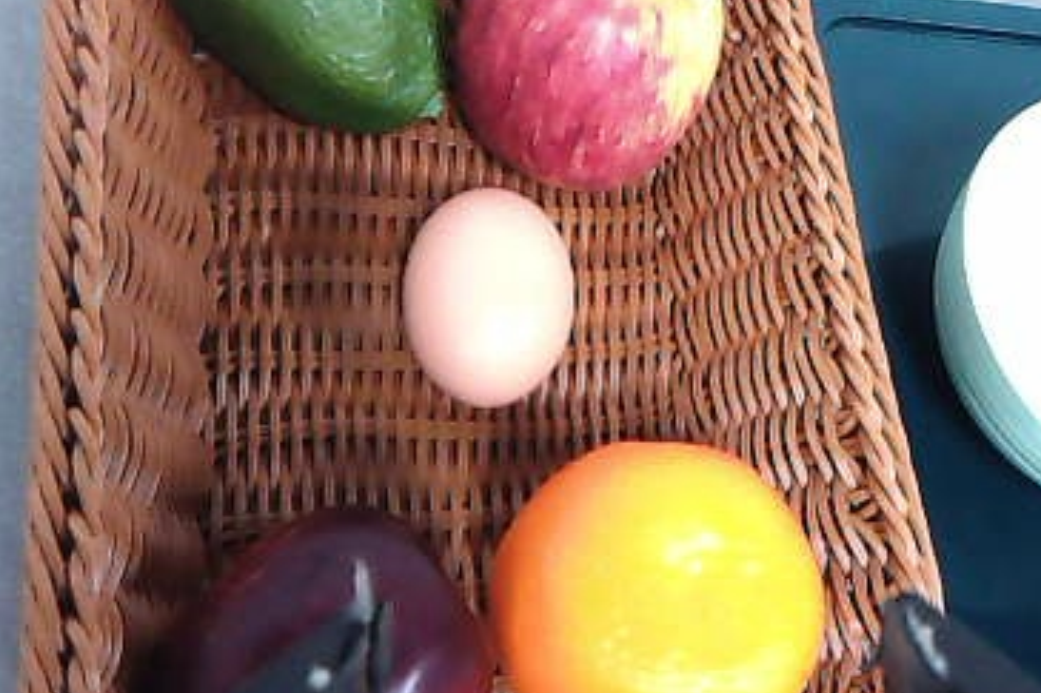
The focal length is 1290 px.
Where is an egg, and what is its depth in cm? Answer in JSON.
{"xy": [486, 283], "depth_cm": 32.0}
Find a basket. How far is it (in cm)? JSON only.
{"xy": [226, 383], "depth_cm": 32.8}
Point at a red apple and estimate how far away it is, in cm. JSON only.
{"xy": [594, 7], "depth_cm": 32.3}
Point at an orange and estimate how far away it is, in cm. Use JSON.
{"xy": [657, 597], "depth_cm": 27.9}
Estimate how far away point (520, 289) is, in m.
0.322
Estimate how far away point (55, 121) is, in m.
0.286
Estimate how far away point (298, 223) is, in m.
0.352
